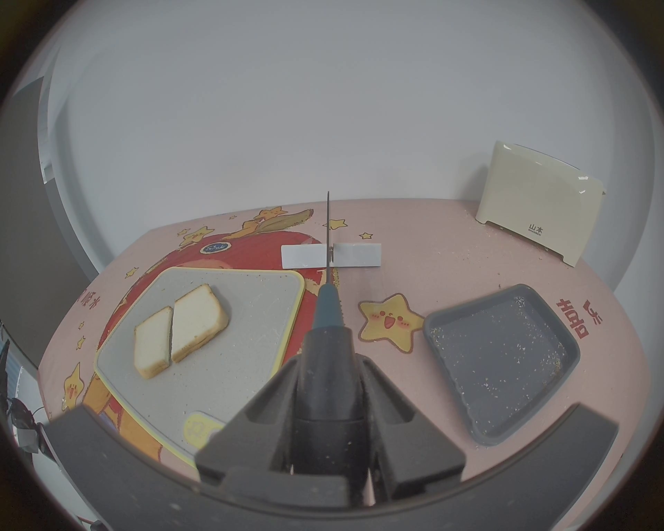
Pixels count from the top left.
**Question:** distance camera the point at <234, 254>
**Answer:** 25.8 cm

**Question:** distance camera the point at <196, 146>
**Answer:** 31.9 cm

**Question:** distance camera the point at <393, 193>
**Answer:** 39.5 cm

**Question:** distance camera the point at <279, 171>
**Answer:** 37.0 cm

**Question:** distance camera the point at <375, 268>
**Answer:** 20.6 cm

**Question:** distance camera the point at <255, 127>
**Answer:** 30.9 cm

